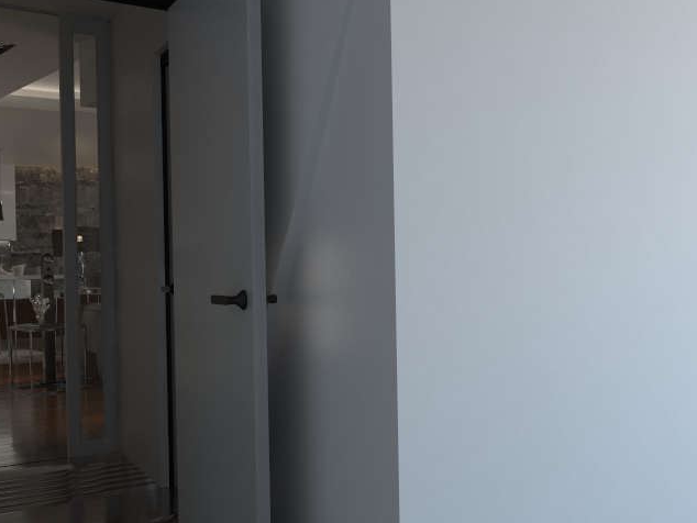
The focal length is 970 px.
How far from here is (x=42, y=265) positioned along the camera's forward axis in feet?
31.2

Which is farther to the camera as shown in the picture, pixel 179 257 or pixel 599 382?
pixel 179 257

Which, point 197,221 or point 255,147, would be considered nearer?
point 255,147

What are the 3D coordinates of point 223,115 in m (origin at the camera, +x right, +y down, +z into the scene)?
(-0.38, -0.46, 3.12)

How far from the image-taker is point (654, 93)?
2763mm

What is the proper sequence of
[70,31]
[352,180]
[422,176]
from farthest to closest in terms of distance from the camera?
[70,31] > [352,180] > [422,176]

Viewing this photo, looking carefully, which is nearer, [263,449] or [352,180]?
[352,180]

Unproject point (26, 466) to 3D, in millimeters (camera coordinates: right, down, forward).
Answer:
(-1723, 1112, 5501)

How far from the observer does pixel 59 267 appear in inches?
574

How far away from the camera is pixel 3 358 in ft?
40.0

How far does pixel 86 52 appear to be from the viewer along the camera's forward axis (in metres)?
5.80

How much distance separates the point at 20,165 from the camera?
14.0 m

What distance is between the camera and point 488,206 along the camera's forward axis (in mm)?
2520

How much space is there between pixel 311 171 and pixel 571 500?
1208mm

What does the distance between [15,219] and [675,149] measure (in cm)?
1274

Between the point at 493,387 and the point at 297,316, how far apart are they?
775mm

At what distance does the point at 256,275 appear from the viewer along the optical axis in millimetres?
2884

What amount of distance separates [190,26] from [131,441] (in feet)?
9.20

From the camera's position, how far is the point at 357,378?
263cm

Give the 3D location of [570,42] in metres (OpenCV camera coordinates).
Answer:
(0.61, -0.61, 2.64)

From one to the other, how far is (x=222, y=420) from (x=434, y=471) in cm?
96

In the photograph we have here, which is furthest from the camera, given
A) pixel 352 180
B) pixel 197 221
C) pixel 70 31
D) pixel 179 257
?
pixel 70 31

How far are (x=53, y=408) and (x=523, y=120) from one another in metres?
6.06
